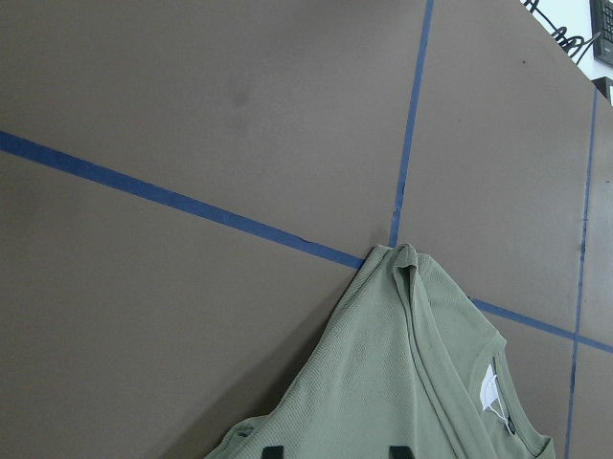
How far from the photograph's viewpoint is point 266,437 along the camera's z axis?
0.920 ft

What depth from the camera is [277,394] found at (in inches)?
12.80

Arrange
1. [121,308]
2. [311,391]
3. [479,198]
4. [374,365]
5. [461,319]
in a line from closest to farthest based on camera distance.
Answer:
[121,308] → [311,391] → [374,365] → [461,319] → [479,198]

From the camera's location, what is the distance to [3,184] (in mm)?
230

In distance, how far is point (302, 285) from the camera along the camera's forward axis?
1.126ft

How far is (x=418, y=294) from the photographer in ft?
1.34

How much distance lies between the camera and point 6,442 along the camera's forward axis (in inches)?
8.88

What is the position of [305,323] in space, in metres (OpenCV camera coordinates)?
(-0.001, 0.071, 0.344)

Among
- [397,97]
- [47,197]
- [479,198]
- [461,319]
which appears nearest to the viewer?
[47,197]

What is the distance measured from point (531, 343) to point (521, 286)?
0.243 ft

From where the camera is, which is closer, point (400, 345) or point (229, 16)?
point (229, 16)

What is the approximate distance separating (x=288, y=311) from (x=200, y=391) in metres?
0.08

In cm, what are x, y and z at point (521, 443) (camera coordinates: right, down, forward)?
(25.2, 24.8, 52.1)

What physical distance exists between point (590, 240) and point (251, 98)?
59.2 centimetres

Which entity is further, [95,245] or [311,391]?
[311,391]

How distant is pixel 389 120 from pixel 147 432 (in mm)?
318

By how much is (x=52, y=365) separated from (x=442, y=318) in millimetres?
336

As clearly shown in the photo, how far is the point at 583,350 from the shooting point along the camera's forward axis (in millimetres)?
637

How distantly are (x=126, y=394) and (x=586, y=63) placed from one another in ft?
3.54

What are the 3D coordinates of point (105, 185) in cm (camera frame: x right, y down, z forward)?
(-11.7, -2.7, 25.9)

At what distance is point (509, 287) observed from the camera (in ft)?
1.71

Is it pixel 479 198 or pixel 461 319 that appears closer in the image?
pixel 461 319

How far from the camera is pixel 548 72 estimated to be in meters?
0.61
